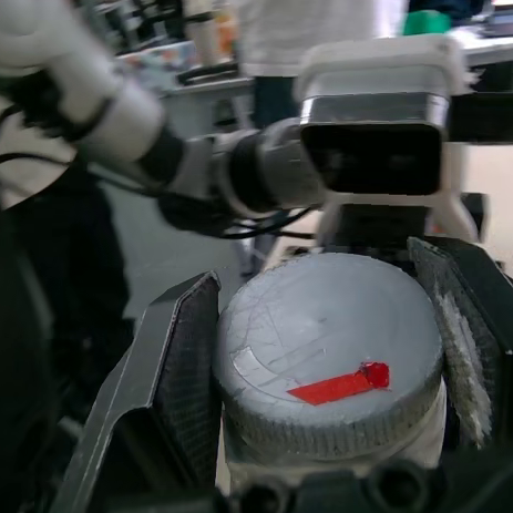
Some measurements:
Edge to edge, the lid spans 0.042 meters.
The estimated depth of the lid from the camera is 0.082 meters.
